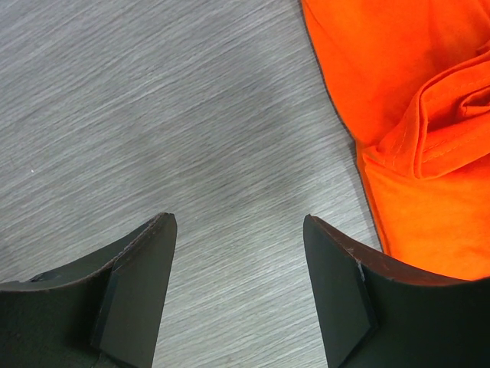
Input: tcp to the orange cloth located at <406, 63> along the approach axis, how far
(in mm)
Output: 104 mm forward.
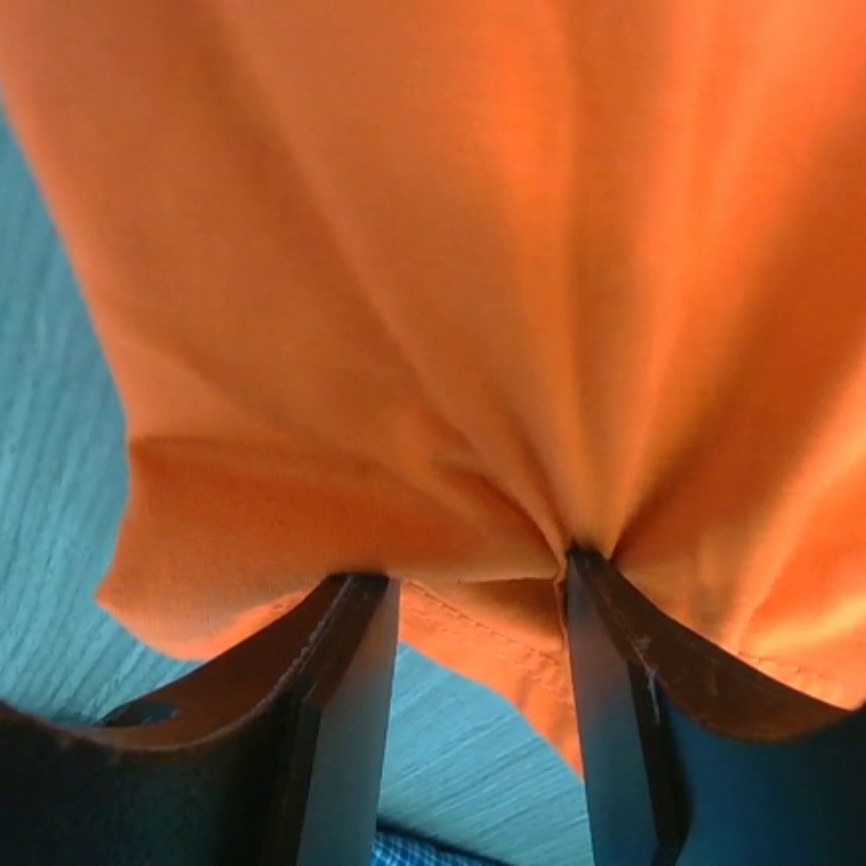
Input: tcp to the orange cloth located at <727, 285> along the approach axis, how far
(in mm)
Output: 6 mm forward.
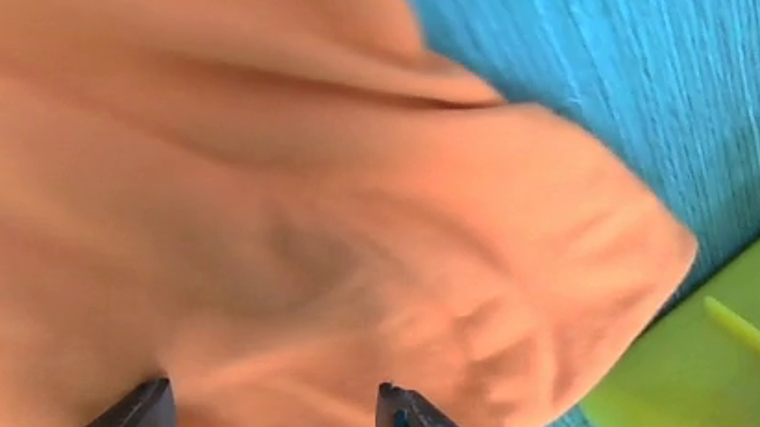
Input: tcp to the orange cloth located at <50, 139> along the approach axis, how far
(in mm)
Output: 8 mm forward.
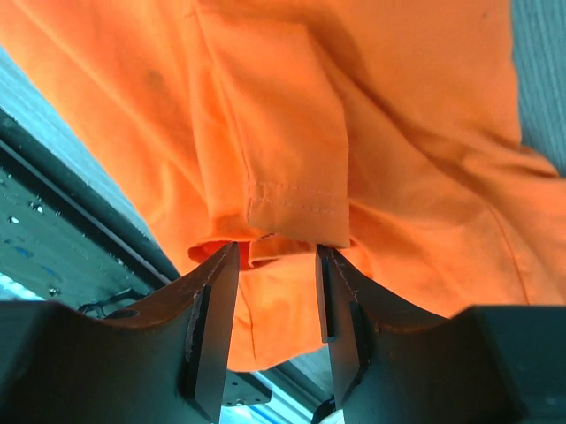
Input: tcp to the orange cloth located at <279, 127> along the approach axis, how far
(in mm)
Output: 23 mm forward.
